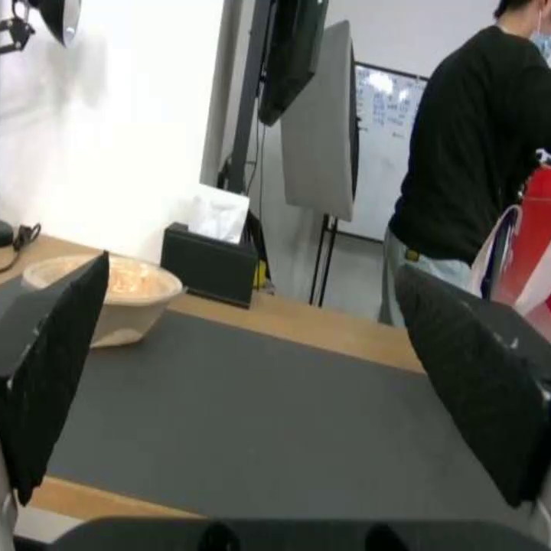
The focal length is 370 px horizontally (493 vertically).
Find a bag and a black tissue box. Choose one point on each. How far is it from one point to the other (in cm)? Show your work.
Bag: pixel (542, 282), depth ~ 39.0 cm
Black tissue box: pixel (216, 270), depth ~ 76.8 cm
Gap in the image plane ~ 35.2 cm
Depth gap = 76.8 - 39.0 = 37.8 cm
Straight-line distance = sqrt(gap in the image plane**2 + depth gap**2) = sqrt(35.2**2 + 37.8**2) = 51.7 cm
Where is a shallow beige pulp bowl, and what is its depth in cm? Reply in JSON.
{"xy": [132, 318], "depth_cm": 47.4}
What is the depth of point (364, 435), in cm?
44.7
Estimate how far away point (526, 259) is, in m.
0.448
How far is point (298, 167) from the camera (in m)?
2.089
